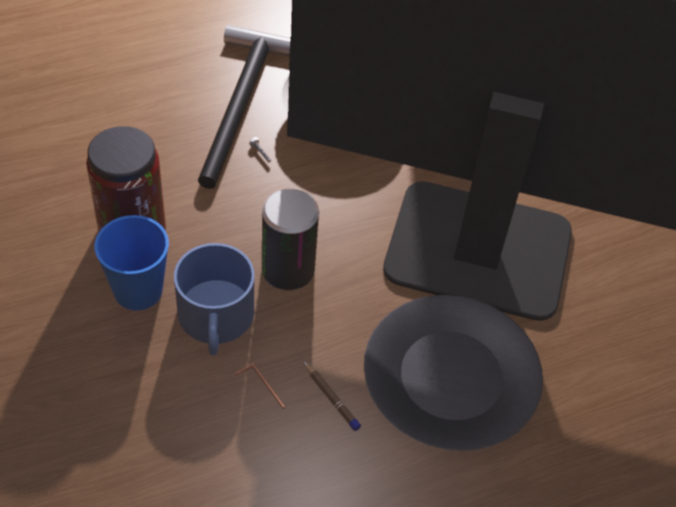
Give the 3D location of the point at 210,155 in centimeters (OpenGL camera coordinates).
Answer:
(-16.5, 12.7, -147.4)

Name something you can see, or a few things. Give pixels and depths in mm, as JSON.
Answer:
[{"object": "jar", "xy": [124, 176], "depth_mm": 1280}, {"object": "hammer", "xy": [240, 94], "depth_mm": 1542}]

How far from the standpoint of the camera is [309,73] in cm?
126.7

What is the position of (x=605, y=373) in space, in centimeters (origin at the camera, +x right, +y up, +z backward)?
(31.6, -14.1, -134.0)

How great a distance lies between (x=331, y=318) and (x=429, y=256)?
0.15 meters

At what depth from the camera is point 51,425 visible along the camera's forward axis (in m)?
1.26

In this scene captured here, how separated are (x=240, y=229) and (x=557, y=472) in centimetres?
49.1

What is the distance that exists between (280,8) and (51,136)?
15.90 inches

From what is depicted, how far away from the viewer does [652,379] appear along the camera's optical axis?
133.8cm

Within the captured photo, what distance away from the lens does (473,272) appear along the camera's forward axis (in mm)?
1404

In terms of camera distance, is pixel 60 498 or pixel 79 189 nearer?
pixel 60 498

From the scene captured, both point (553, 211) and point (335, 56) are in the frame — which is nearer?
point (335, 56)

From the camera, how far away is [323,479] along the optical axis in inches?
48.69

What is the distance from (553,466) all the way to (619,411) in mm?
112

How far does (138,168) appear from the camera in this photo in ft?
4.22

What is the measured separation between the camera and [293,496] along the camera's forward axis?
4.012 feet

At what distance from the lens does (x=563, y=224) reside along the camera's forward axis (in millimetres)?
1459

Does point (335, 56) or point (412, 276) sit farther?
point (412, 276)
